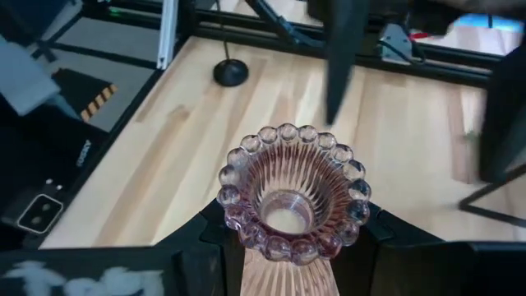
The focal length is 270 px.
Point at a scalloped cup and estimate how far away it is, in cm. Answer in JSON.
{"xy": [294, 193], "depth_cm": 8.1}
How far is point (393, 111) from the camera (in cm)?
45.2
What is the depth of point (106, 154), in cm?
42.7
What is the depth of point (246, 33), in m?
0.56
